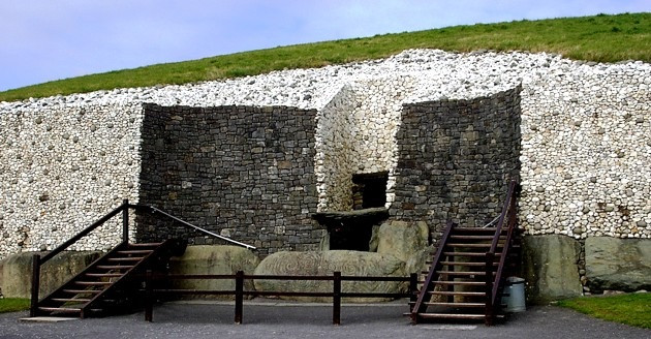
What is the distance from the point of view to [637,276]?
16359 mm

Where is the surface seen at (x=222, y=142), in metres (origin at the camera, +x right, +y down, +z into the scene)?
(-2.77, -0.74, 21.41)

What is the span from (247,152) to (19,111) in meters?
7.23

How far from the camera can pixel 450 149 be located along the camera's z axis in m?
19.7

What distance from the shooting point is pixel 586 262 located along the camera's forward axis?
55.5 feet

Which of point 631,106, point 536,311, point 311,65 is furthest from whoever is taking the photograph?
point 311,65

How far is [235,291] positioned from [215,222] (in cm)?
663

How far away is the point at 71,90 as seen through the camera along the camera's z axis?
24.9 metres

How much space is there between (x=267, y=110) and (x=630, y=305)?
10.8 m

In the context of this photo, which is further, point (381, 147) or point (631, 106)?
point (381, 147)

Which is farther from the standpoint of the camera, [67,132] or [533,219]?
[67,132]

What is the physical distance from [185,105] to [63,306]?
6720mm

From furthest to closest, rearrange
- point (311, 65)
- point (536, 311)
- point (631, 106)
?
point (311, 65)
point (631, 106)
point (536, 311)

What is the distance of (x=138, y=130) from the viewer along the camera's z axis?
834 inches

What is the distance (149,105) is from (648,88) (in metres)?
12.6

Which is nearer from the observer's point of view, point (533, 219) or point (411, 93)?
point (533, 219)

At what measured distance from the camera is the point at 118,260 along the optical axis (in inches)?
720

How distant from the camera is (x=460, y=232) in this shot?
16.4 meters

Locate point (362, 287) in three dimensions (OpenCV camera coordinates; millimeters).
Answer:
(827, 2669, 17891)

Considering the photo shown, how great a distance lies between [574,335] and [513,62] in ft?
36.4

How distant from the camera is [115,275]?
17312 millimetres

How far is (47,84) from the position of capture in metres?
28.7

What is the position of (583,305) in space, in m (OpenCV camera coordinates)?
(4.95, 2.61, 15.23)
